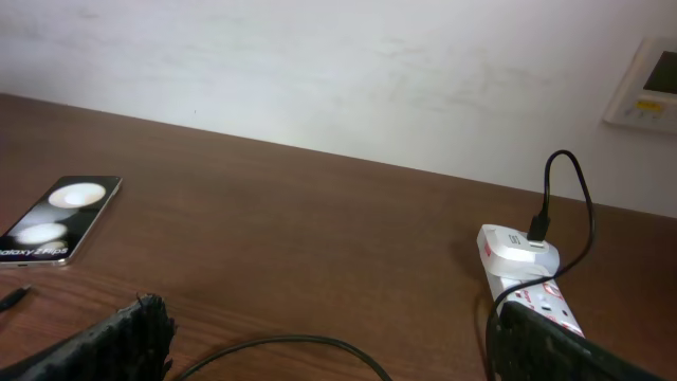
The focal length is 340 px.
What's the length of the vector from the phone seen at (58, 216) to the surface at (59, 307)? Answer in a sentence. I get 132 millimeters.
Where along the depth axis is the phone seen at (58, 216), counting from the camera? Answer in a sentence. I'd say 368 millimeters.
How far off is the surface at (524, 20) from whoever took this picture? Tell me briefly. About 489 millimeters.
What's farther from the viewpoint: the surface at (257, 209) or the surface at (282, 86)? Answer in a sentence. That would be the surface at (282, 86).
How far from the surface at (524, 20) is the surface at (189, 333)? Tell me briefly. Close to 571 millimeters.
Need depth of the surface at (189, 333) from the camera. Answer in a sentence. Its depth is about 275 millimeters.
